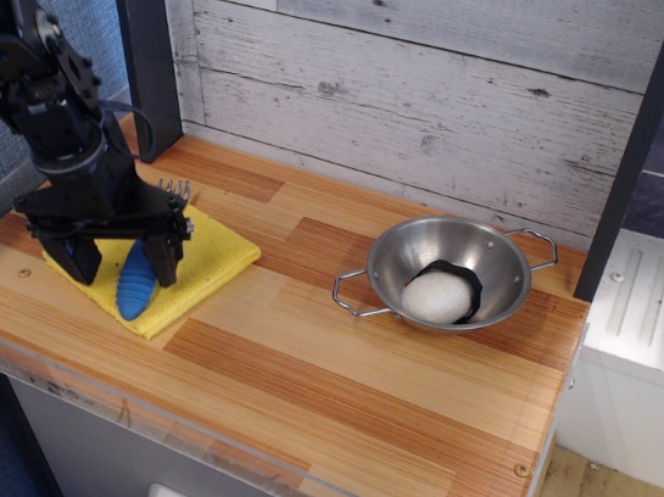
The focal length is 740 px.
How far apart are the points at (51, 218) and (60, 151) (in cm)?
7.0
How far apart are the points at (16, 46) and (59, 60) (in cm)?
4.1
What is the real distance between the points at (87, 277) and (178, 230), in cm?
8.0
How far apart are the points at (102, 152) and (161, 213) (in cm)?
4.8
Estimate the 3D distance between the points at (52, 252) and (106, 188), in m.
0.069
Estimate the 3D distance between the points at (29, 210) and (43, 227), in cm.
1.4
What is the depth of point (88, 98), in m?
0.363
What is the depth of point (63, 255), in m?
0.447
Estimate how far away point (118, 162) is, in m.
0.419
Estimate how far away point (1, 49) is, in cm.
29.3
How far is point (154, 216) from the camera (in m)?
0.427
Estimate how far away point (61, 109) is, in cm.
35.6
